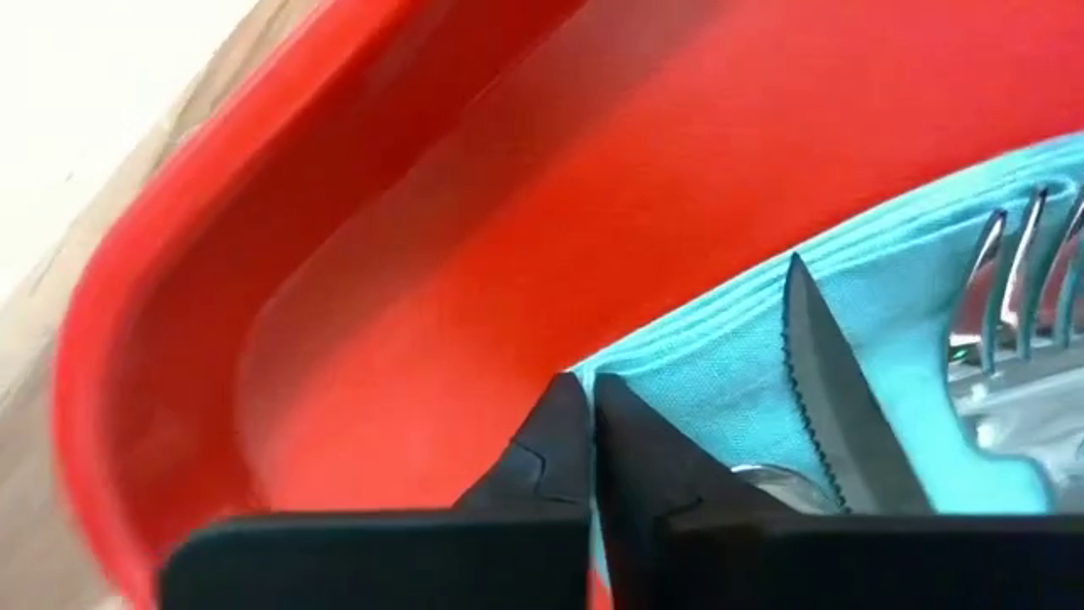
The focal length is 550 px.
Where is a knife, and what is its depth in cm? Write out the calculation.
Location: (834, 399)
Edges: (803, 417), (867, 383)
Size in pixels = sqrt((867 - 803)^2 + (417 - 383)^2) = 72 px
True size: about 1.6 cm
Depth = focal length * true size / size in pixels = 550 * 1.6 / 72 = 12.2 cm
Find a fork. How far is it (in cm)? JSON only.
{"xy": [1022, 255], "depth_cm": 11.0}
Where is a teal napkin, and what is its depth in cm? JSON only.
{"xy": [680, 366], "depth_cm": 11.6}
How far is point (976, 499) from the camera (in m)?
0.125
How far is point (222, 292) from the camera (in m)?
0.102
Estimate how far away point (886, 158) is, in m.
0.105
